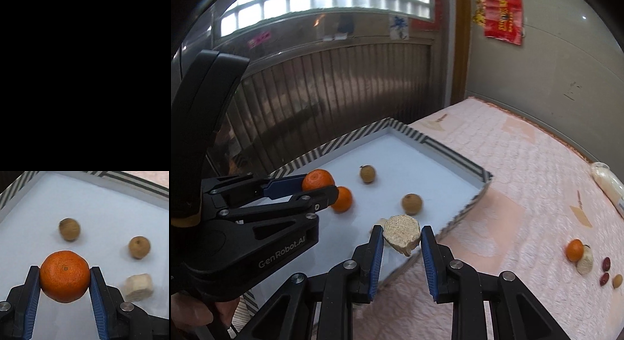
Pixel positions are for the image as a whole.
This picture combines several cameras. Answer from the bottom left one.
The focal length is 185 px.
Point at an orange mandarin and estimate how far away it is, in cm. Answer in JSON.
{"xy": [65, 276], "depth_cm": 10.6}
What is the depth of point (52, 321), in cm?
15.3
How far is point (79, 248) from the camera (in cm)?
20.6
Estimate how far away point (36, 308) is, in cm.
9.4
